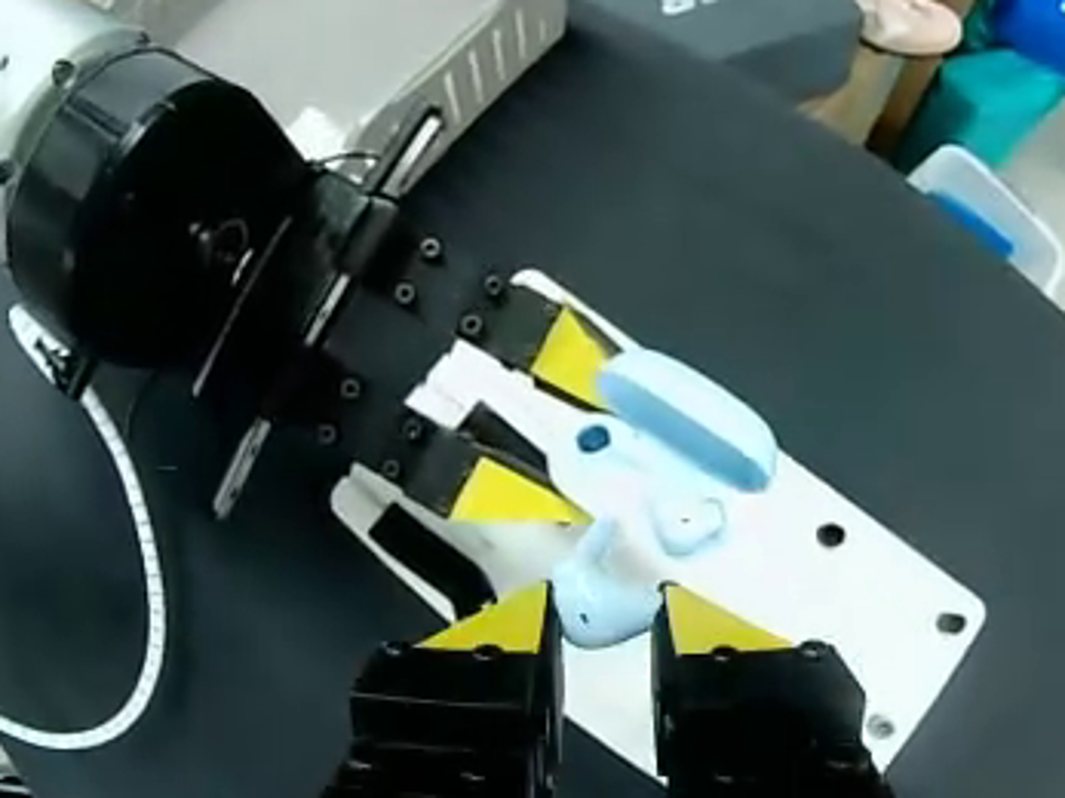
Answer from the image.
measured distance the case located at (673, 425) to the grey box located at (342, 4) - 45 centimetres
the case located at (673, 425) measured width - 2 centimetres
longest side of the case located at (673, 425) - 4 centimetres
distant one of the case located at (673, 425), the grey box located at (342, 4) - the grey box
